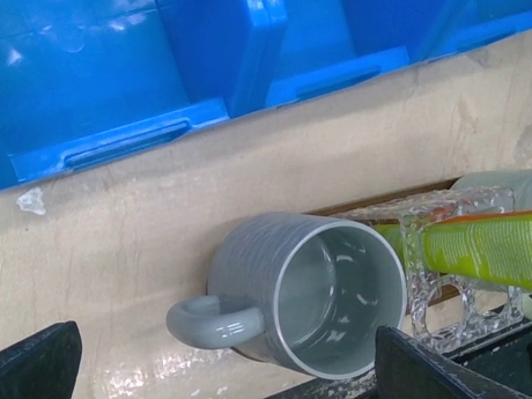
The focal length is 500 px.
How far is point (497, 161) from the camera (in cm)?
48.8
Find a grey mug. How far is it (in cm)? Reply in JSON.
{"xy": [307, 289], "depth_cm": 35.7}
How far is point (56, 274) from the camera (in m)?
0.320
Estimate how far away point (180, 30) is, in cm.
32.2
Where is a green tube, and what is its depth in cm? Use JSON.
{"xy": [490, 249], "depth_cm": 28.1}
